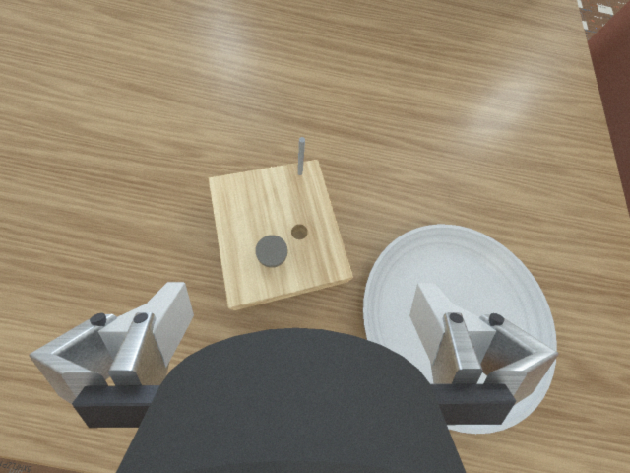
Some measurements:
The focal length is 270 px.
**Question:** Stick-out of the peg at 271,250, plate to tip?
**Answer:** 0.7 cm.

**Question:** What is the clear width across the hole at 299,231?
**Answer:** 1.4 cm.

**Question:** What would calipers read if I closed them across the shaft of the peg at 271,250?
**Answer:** 2.6 cm.

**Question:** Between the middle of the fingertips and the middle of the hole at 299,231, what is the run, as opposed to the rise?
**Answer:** 6.7 cm.

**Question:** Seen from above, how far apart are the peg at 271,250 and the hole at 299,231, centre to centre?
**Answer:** 2.9 cm.

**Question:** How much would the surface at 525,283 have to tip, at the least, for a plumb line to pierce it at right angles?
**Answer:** 39 degrees.

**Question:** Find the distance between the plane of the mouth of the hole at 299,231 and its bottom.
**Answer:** 1.8 cm.

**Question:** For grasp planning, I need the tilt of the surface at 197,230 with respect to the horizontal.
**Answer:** 0 degrees.

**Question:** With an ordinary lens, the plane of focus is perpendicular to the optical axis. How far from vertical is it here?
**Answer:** 70 degrees.

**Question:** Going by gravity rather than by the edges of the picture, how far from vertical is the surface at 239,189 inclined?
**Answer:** 90 degrees.

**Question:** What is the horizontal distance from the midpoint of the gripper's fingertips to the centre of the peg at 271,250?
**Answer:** 5.3 cm.

